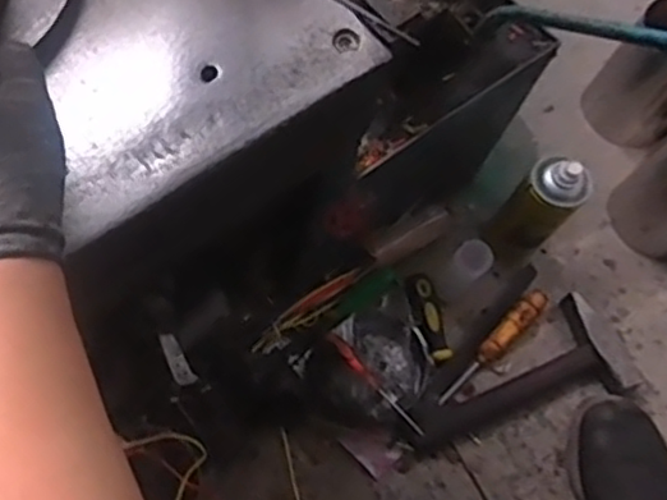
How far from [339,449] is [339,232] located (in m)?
0.27

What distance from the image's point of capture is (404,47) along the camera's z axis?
2.598 ft

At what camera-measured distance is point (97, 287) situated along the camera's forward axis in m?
0.75

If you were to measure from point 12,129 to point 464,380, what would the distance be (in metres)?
0.67

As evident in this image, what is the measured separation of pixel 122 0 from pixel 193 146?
13.5cm

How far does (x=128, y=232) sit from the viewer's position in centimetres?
73.9

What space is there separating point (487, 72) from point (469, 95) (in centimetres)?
3.6

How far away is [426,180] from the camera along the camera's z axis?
38.99 inches

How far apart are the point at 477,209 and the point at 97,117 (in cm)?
64.6

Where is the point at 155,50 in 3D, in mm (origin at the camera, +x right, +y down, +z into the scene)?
(-127, -142, 537)

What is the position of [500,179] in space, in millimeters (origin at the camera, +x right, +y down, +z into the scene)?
(211, -92, 1076)

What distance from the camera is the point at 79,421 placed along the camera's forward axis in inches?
13.18

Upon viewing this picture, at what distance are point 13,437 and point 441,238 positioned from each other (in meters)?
0.75

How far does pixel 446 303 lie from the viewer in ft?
3.19

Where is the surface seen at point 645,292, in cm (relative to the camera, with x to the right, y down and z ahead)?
(36.8, 5.2, 102.4)

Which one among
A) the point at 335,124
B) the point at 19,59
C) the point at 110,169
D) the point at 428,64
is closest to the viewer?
the point at 19,59

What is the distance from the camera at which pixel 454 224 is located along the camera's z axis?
3.338ft

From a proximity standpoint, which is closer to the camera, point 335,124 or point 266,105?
point 266,105

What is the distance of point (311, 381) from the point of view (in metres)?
0.88

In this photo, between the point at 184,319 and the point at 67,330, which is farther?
the point at 184,319

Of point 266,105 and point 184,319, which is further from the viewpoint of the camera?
point 184,319

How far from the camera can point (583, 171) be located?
2.884 feet

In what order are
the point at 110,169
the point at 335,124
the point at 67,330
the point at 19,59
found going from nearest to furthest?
the point at 67,330
the point at 19,59
the point at 110,169
the point at 335,124
